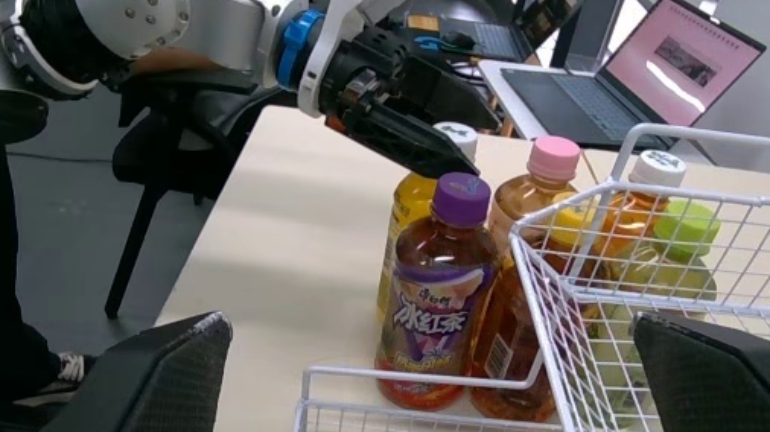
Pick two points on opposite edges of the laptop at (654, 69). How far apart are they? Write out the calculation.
Actual size: about 35.5 cm
Edge pixels: (541, 124), (736, 31)
Size in the image = sqrt((736 - 541)^2 + (124 - 31)^2) = 216 px
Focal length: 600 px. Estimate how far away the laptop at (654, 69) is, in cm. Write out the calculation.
Distance from the camera = focal length * actual size / size in the image = 600 * 35.5 / 216 = 98.6 cm
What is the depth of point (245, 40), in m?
0.354
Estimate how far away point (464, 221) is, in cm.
30.6
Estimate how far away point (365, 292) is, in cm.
45.3
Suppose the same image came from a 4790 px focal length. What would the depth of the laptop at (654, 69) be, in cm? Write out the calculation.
Distance from the camera = focal length * actual size / size in the image = 4790 * 35.5 / 216 = 787.2 cm
